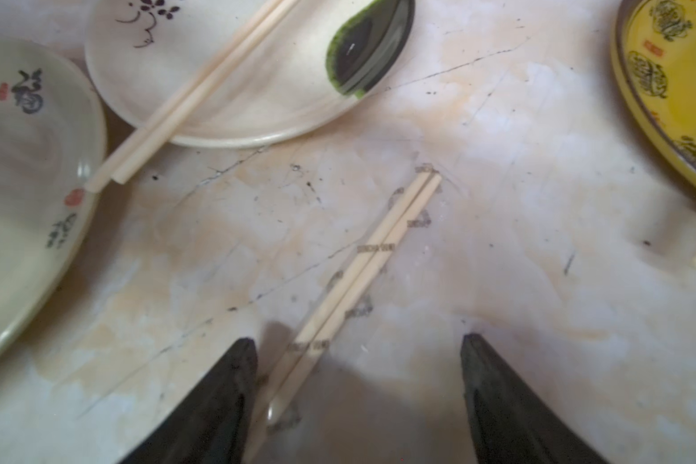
the cream plate at (15,126) distance along gripper axis (inches):
3
lateral correction for the cream plate at (15,126) (inches; positive means left):
6
in-hand camera vertical offset from the tool axis to the cream plate at (15,126) (inches; positive means up):
2
